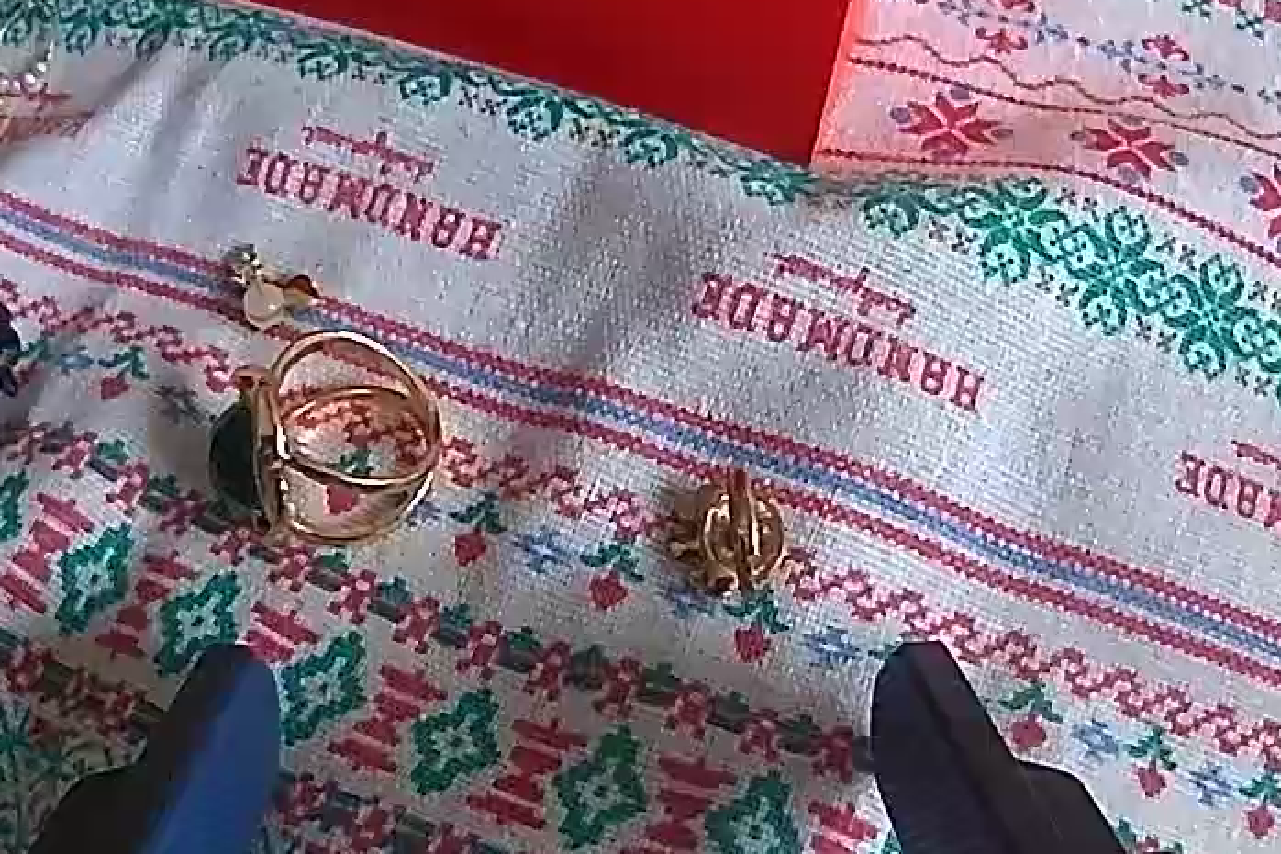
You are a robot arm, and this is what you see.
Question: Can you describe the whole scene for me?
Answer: Several pieces of gold-coloured jewellery, including a ring with a large dark stone, lie on a pale cloth with red, green and blue folk-style patterns. Two dark gripper fingers reach in from the bottom of the view. A bright red surface shows at the top, beyond the edge of the cloth.

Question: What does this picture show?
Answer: It shows a robot's gripper fingers over gold-coloured jewellery lying on a patterned cloth.

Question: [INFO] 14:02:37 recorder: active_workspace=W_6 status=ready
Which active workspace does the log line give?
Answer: W_6

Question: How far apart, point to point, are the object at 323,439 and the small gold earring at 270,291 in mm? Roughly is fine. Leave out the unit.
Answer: 23

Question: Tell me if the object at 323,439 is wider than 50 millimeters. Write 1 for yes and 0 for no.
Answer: 0

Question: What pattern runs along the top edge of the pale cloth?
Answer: A green floral border in a cross-stitch style runs along it.

